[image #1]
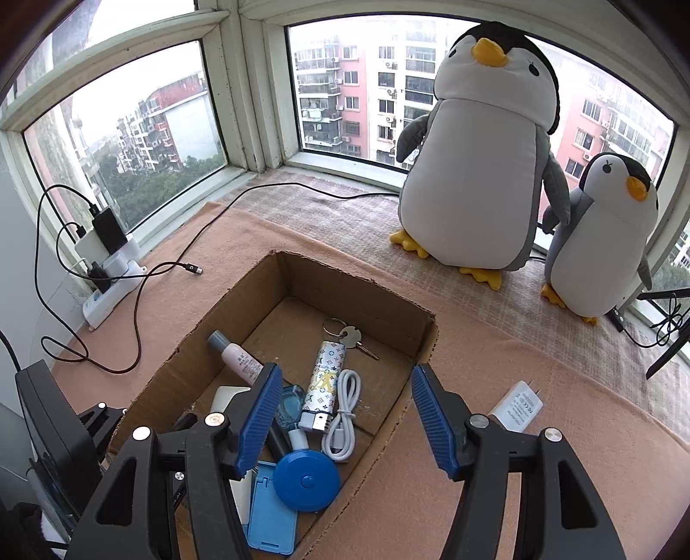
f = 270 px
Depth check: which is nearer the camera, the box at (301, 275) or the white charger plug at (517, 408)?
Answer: The nearer one is the white charger plug.
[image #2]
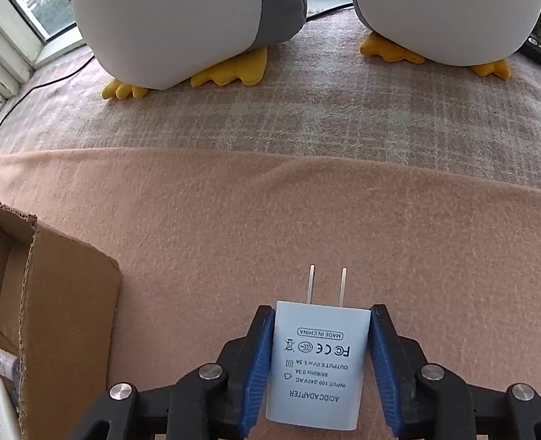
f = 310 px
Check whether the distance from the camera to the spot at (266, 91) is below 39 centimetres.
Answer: yes
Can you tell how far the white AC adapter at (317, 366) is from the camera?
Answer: It's roughly 10.1 centimetres from the lens.
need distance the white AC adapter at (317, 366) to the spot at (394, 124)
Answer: approx 12.9 centimetres
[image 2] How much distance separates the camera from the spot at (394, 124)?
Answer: 15.2 centimetres from the camera.
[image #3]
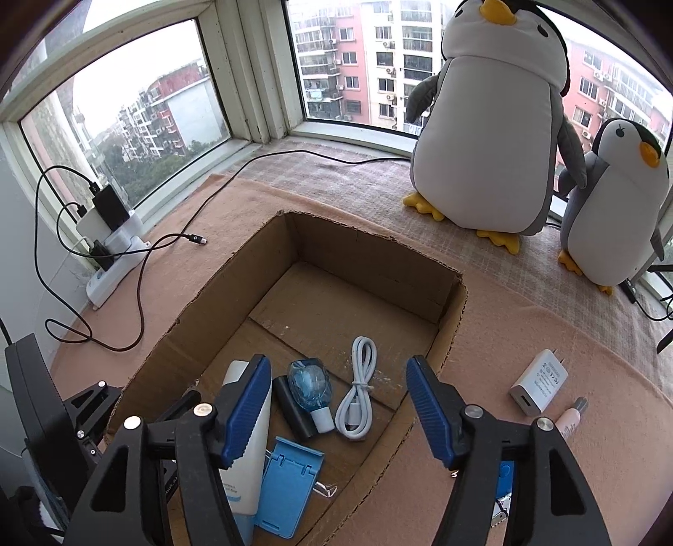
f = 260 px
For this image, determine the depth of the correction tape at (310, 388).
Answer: That's 17.3 centimetres.
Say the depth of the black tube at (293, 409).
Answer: It's roughly 16.8 centimetres from the lens.
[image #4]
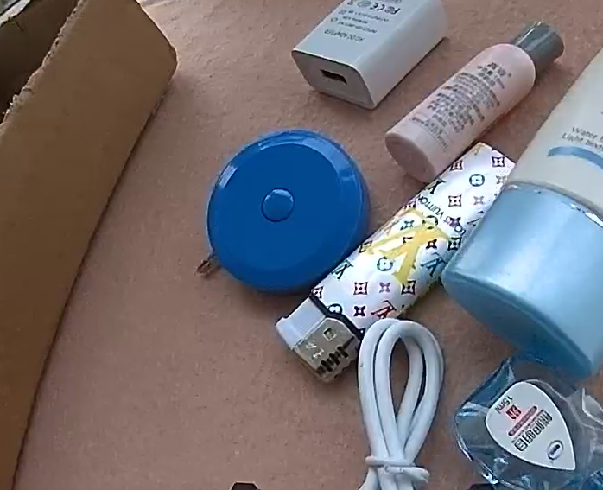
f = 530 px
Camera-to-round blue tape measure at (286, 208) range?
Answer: 15.5 centimetres or so.
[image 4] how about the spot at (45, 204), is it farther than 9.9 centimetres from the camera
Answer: yes
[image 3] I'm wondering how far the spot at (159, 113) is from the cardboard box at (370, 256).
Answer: I'd say 46.0 centimetres.
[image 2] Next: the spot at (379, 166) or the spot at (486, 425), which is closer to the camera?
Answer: The spot at (486, 425) is closer to the camera.
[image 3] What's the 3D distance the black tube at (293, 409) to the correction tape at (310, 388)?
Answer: Looks like 2.0 centimetres.
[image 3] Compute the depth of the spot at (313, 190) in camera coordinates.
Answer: I'd say 34.1 centimetres.
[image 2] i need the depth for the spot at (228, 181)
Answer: Approximately 16.1 centimetres.
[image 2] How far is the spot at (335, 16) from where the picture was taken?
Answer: That's 20.3 centimetres.
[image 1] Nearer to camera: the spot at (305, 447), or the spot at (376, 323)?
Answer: Should be the spot at (305, 447).
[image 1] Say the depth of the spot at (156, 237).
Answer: About 37.6 centimetres from the camera.
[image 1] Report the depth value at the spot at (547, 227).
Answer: I'd say 23.8 centimetres.
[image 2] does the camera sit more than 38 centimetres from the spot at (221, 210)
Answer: no
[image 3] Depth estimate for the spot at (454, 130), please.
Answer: Maybe 20.1 centimetres.
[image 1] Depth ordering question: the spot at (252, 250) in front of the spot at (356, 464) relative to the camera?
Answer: no
